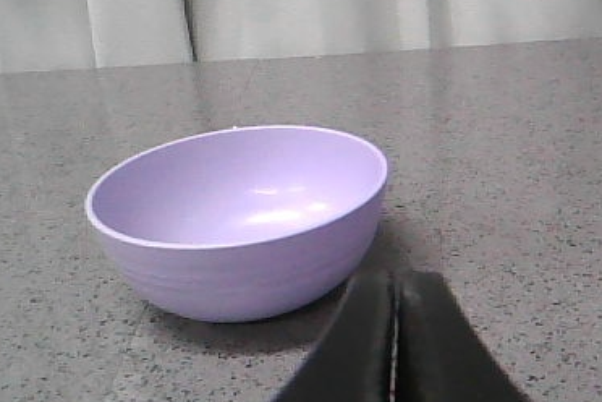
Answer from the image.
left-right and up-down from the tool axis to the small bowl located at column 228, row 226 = 8.2cm to the left / 12.0cm down
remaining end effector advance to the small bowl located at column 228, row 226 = 26.3cm
